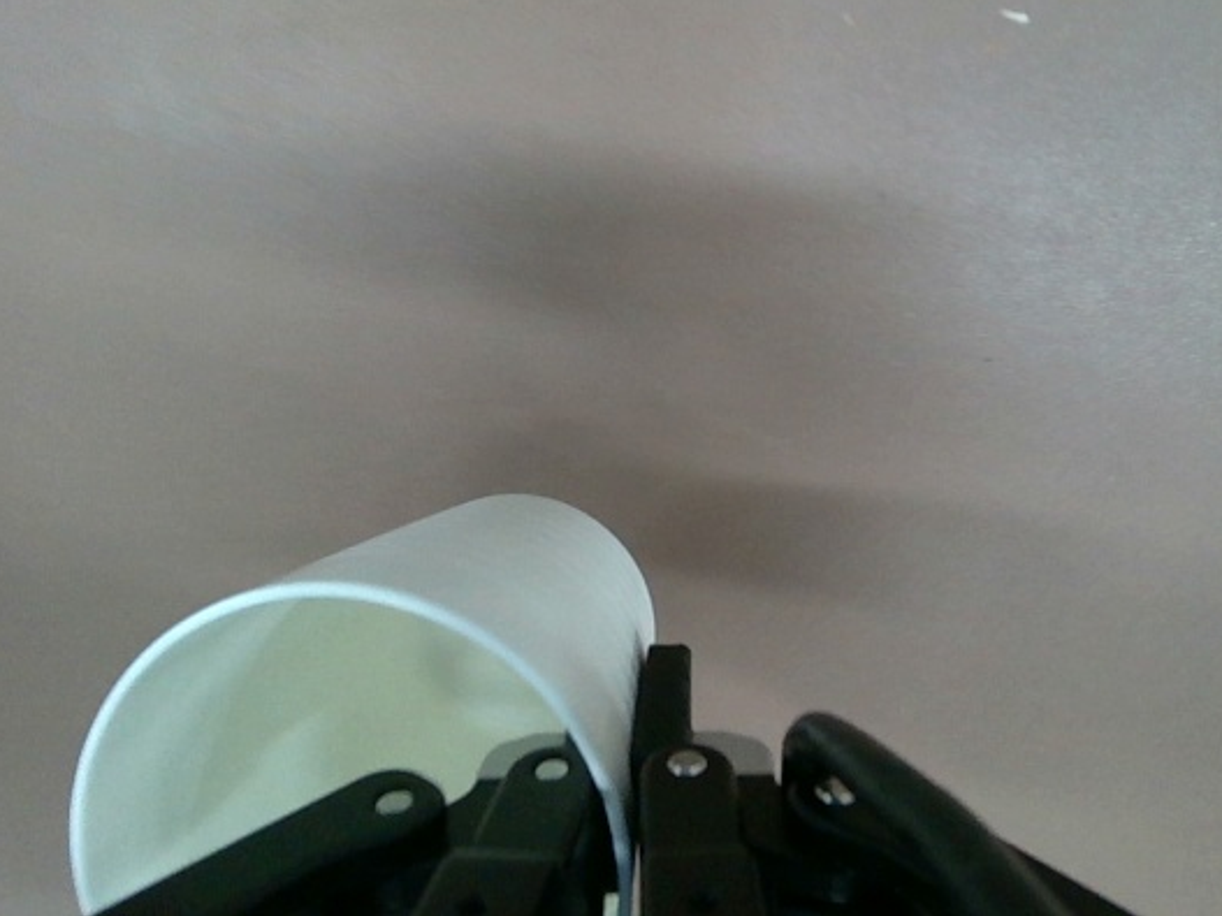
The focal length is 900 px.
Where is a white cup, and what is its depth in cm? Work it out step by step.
Pixel: (483, 627)
Endpoints: (103, 704), (631, 704)
Size in the image = 631 - 103 = 528 px
Physical size: about 6.9 cm
Distance = focal length * physical size / size in the image = 900 * 6.9 / 528 = 11.8 cm
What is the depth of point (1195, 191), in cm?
20.9
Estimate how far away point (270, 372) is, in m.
0.256
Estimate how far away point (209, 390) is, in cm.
26.0
